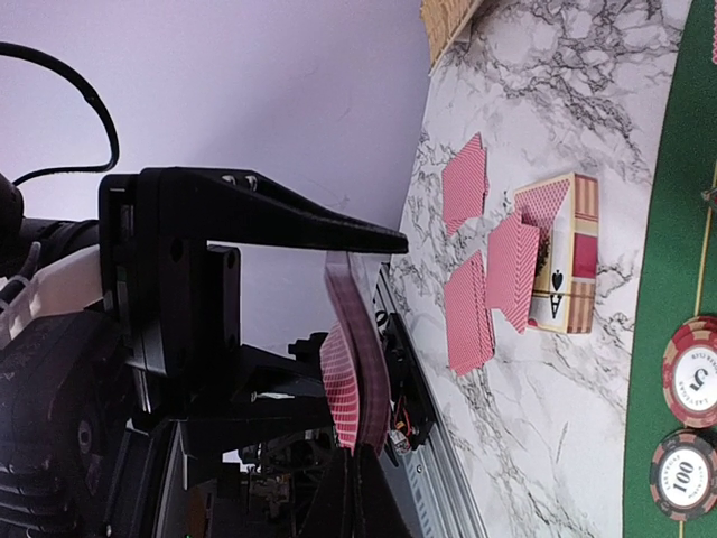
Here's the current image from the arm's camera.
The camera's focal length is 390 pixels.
Query: Identify whichever of pixel [130, 16] and pixel [280, 328] lies farther from the camera. Return JSON.
Result: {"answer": "pixel [280, 328]"}
Query: Identify whichever of pixel [195, 285] and pixel [557, 139] lies farther from the camera. Return JSON.
Result: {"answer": "pixel [557, 139]"}
Query: Identify whichever of pixel [659, 189] and pixel [487, 309] lies farther from the camera. Return JSON.
Result: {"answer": "pixel [487, 309]"}
Query: Quick one: depth of pixel [622, 21] in mm? Return JSON.
Result: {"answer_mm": 154}
Query: what's the real distance pixel [557, 139] to pixel [280, 328]
Report lengths in mm. Return JSON.
Result: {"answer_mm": 575}
Query: How far is pixel [195, 285] away from pixel [622, 21] in mm? Return JSON.
Result: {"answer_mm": 264}
